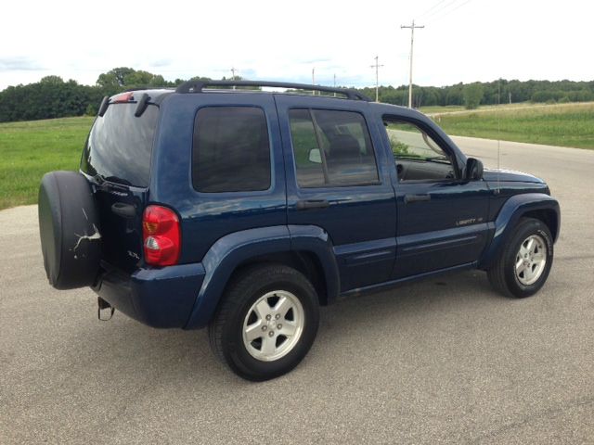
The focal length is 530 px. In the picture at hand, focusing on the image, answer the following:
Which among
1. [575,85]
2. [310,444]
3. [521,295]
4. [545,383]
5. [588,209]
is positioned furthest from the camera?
[575,85]

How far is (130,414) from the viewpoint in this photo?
2.95 m

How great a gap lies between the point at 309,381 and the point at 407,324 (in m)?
1.19

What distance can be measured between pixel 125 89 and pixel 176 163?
3.73ft

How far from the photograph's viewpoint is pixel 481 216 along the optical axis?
4.32 m

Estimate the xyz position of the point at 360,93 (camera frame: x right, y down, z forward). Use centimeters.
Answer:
(47, -95, 387)

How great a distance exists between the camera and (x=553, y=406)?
2.93 meters

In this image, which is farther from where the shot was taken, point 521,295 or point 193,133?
point 521,295

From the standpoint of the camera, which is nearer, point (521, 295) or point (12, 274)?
point (521, 295)

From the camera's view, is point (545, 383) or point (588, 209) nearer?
point (545, 383)

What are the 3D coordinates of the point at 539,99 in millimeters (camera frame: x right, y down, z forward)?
(7391, -3745, 16047)

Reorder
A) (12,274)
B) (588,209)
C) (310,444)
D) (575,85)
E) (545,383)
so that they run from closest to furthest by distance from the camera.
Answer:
(310,444)
(545,383)
(12,274)
(588,209)
(575,85)

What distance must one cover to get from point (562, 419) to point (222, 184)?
7.40 feet

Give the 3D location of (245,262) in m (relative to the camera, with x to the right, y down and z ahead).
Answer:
(-0.31, 0.24, 3.20)

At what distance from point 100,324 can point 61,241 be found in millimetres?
1431

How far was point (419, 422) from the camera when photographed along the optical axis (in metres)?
2.82

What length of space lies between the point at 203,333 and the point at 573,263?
4.03 m

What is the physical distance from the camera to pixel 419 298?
4742 mm

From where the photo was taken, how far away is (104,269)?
10.8ft

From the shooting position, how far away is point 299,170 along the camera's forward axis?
3342 mm

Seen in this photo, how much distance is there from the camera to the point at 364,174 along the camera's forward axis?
12.0ft

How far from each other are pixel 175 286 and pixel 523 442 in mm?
1962

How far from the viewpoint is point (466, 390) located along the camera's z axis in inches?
123
